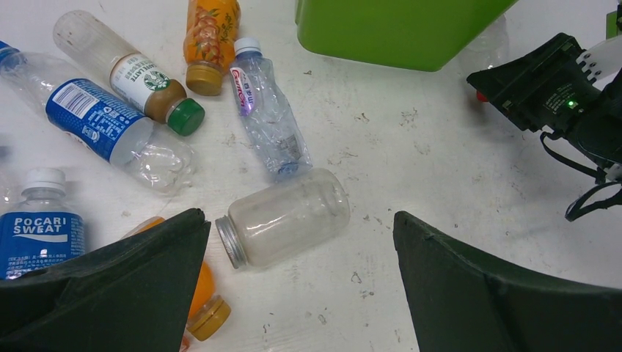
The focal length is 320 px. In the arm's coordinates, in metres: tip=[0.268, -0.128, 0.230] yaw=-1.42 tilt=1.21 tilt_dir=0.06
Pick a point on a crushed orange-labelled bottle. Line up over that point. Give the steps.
Crushed orange-labelled bottle: pixel (210, 309)
Spot straight below the gripper: (265, 251)
Offset right in the image: about -0.047 m
Offset up in the image: about -0.054 m
Image right, in the arm's axes = (cos(yaw), sin(yaw)) = (cos(-1.42), sin(-1.42)) = (0.150, -0.989)
Image up, in the arm's axes = (-sin(yaw), cos(yaw)) = (0.989, 0.150)
Move = offset right * image right + offset up * image up = -0.047 * (0.150, -0.989) + (-0.054) * (0.989, 0.150) = (-0.060, 0.038) m
New position = tip + move = (0.268, -0.128) + (-0.060, 0.038) = (0.208, -0.090) m
Distance to move = sqrt((-0.060)^2 + 0.038^2) = 0.071 m
Lined up to begin with (within 0.02 m)? 0.071 >= 0.02, so no
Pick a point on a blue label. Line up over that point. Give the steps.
Blue label: pixel (85, 110)
Spot straight below the gripper: (265, 251)
Offset right in the image: about -0.180 m
Offset up in the image: about 0.126 m
Image right, in the arm's axes = (cos(yaw), sin(yaw)) = (cos(-1.42), sin(-1.42)) = (0.150, -0.989)
Image up, in the arm's axes = (-sin(yaw), cos(yaw)) = (0.989, 0.150)
Move = offset right * image right + offset up * image up = -0.180 * (0.150, -0.989) + 0.126 * (0.989, 0.150) = (0.098, 0.197) m
New position = tip + move = (0.268, -0.128) + (0.098, 0.197) = (0.366, 0.069) m
Distance to move = sqrt(0.098^2 + 0.197^2) = 0.220 m
Lined up to begin with (within 0.02 m)? 0.220 >= 0.02, so no
